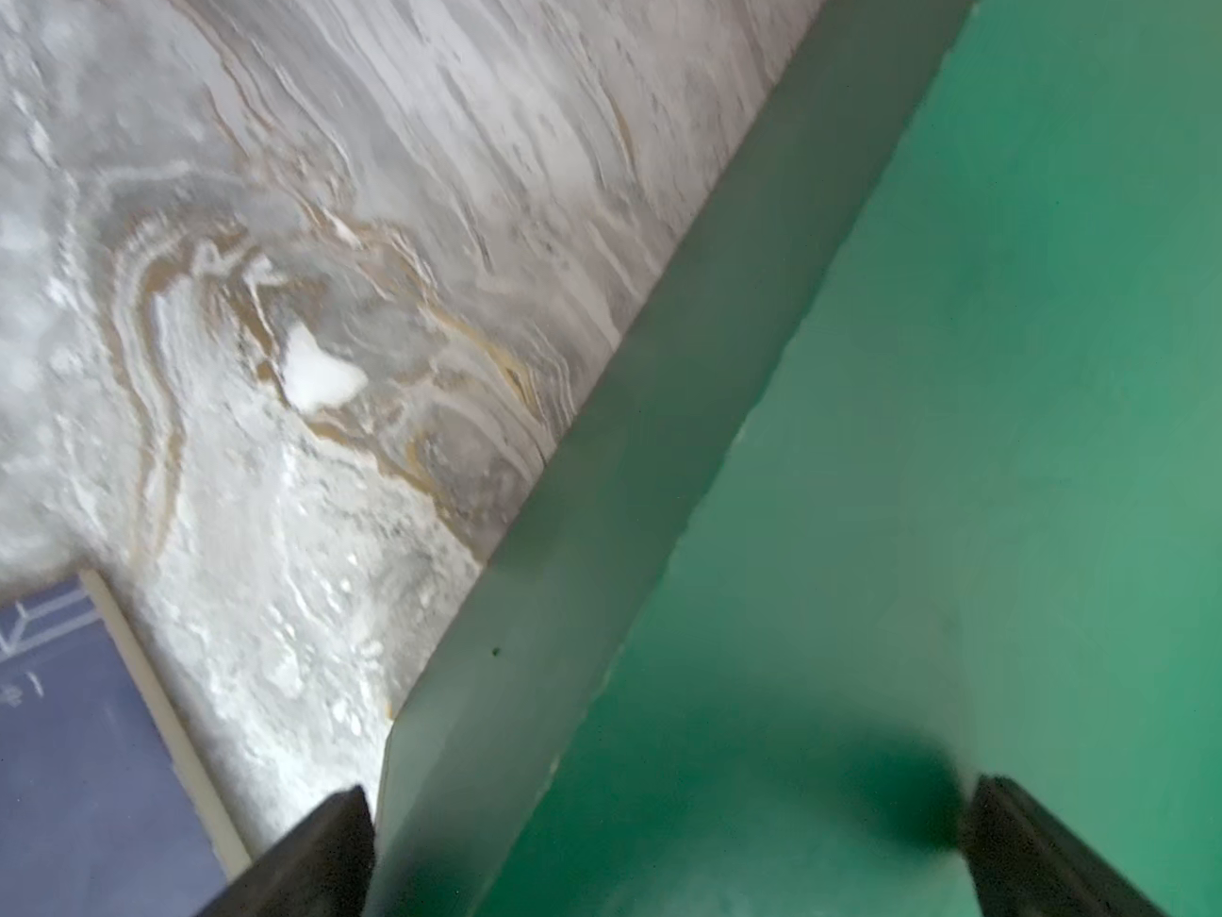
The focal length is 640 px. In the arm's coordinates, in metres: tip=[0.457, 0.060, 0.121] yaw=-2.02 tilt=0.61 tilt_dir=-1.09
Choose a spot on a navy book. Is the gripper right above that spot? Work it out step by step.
Navy book: at (10, 833)
Where the gripper would land: (672, 810)
Error right in the picture ≈ -0.119 m
Error up in the picture ≈ -0.029 m
Picture right, in the arm's axes = (cos(yaw), sin(yaw)) = (cos(-2.02), sin(-2.02)) = (-0.434, -0.901)
Picture up, in the arm's axes = (-sin(yaw), cos(yaw)) = (0.901, -0.434)
Move = error right · picture right + error up · picture up = -0.119 · (-0.434, -0.901) + (-0.029) · (0.901, -0.434) = (0.026, 0.120) m
Target = tip + move = (0.457, 0.060) + (0.026, 0.120) = (0.483, 0.180) m
Distance to move = √(0.026² + 0.120²) = 0.123 m
Lined up (within 0.02 m)? 0.123 ≥ 0.02, so no
